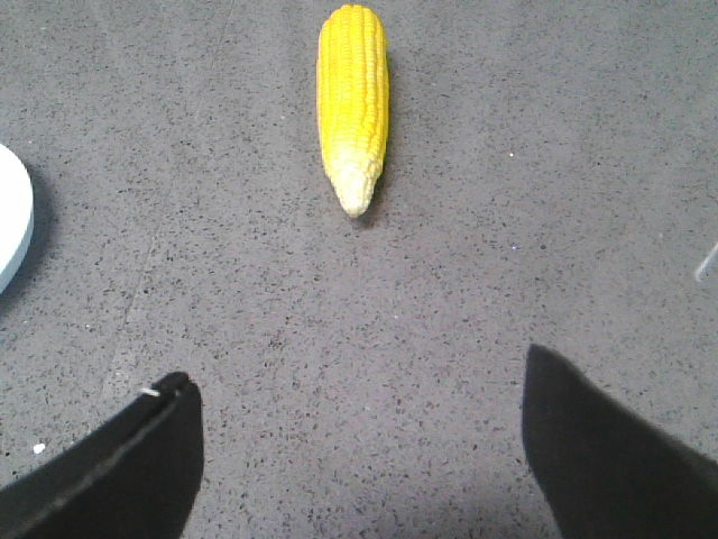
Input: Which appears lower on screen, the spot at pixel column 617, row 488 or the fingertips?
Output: the spot at pixel column 617, row 488
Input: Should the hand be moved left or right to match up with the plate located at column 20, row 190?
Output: left
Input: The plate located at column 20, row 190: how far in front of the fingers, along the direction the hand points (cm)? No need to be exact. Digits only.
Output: 23
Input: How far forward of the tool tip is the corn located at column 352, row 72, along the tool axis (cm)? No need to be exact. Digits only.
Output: 28
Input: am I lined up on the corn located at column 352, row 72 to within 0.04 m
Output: no
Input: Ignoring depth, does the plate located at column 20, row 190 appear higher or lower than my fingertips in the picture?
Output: higher
